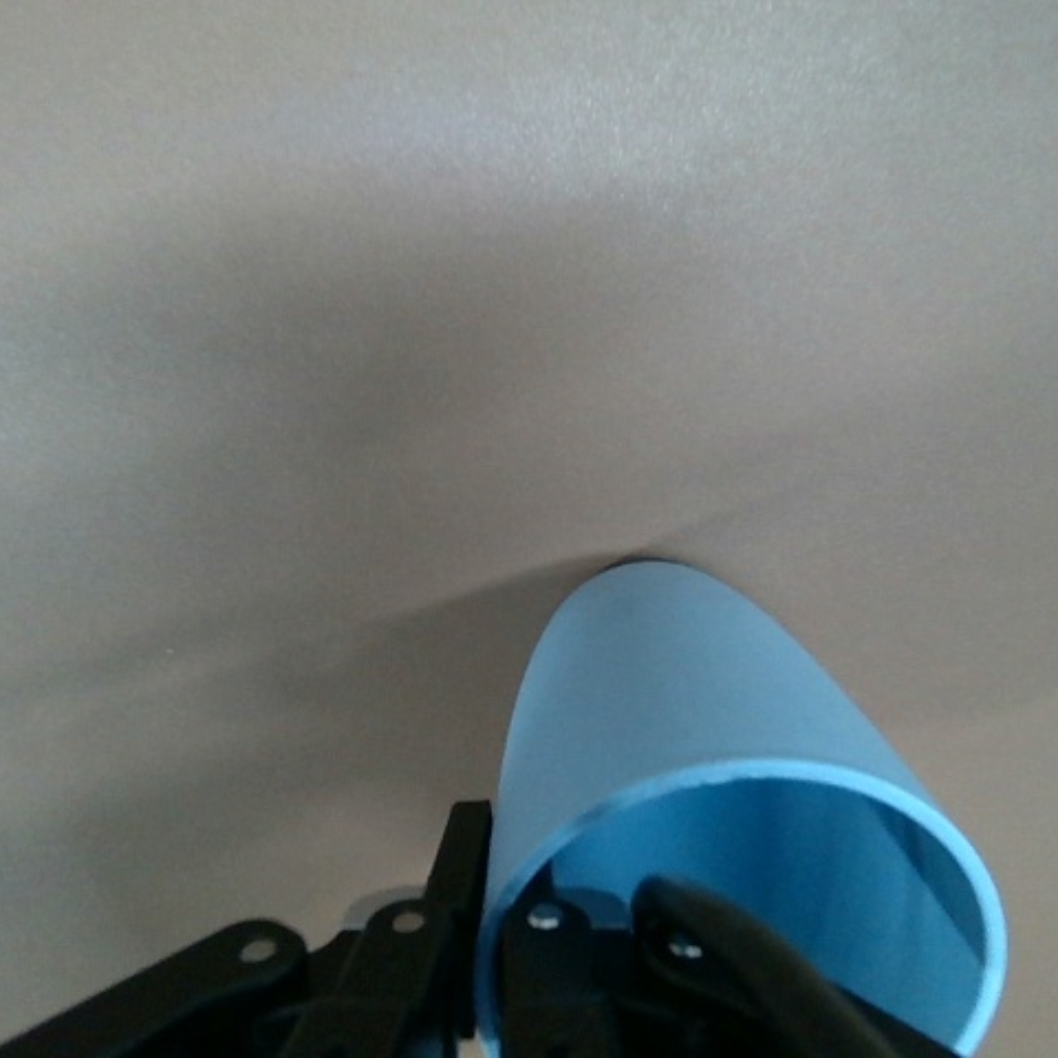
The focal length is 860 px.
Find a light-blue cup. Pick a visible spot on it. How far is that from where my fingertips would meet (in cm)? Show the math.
Where the fingertips would meet: at (500, 843), depth ~ 16.4 cm
Light-blue cup: at (679, 743), depth ~ 12.2 cm
Ahead = object depth - fingertip depth = 12.2 - 16.4 = -4.2 cm
Right of the fingertips ~ 2.8 cm
Down from the fingertips ~ -3.0 cm
Total distance = sqrt(ahead**2 + right**2 + down**2) = sqrt((-4.2)**2 + 2.8**2 + (-3.0)**2) = 5.9 cm
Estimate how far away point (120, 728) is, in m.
0.223
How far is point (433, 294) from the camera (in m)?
0.186
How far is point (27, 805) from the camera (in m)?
0.230
